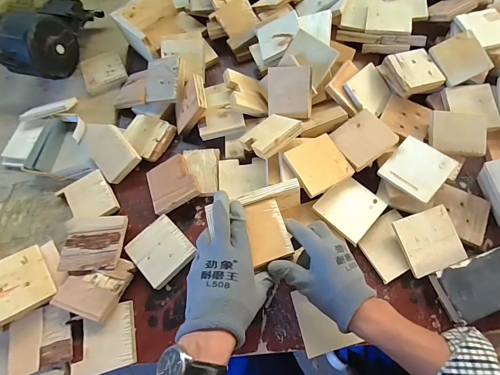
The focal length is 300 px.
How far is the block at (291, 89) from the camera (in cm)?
56.3
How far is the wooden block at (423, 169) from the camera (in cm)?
50.2
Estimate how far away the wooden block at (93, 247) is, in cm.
49.3
